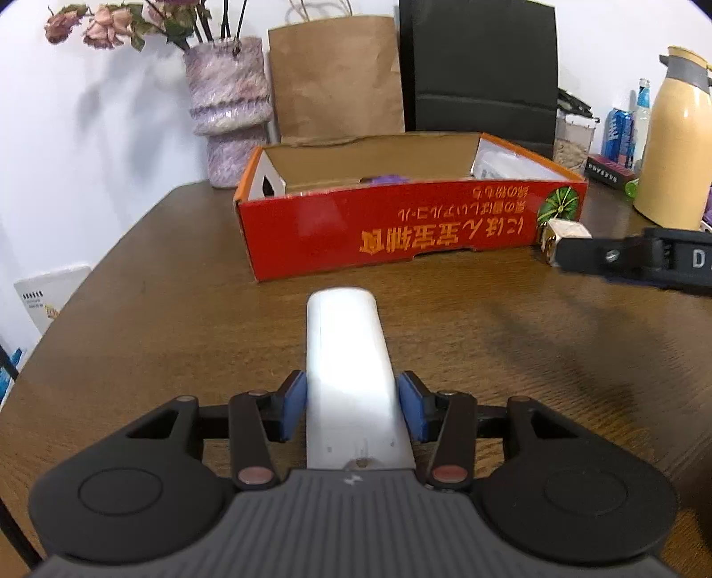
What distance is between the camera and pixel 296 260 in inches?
10.17

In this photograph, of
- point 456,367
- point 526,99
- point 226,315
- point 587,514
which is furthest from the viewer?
point 526,99

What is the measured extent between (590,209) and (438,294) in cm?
34.3

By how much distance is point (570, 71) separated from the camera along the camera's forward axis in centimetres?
46.4

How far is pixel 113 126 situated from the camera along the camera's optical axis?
18.92 inches

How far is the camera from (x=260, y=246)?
244 millimetres

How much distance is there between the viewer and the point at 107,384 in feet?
0.588

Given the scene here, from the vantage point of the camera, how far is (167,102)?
477 mm

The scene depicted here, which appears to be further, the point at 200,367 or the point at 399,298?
the point at 399,298

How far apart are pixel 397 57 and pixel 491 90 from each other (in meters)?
0.159

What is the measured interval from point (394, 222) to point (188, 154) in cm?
51.0

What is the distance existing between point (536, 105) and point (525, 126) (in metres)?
0.046

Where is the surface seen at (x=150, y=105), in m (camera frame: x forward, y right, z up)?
(0.473, -0.393, 0.370)

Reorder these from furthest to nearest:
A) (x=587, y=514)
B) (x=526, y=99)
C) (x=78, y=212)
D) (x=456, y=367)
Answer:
(x=78, y=212), (x=526, y=99), (x=456, y=367), (x=587, y=514)

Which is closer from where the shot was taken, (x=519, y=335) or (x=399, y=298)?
(x=519, y=335)

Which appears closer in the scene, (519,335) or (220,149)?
(519,335)

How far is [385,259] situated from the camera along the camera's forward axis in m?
0.274

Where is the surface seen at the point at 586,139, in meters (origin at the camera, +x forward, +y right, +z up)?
(0.462, 0.440, 0.299)

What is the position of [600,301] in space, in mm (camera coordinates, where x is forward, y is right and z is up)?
(222, 206, -4)

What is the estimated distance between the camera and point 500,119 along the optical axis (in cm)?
43.9

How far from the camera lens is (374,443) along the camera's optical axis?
0.379 feet

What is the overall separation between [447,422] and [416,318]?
14.1 cm

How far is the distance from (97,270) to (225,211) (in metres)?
0.186
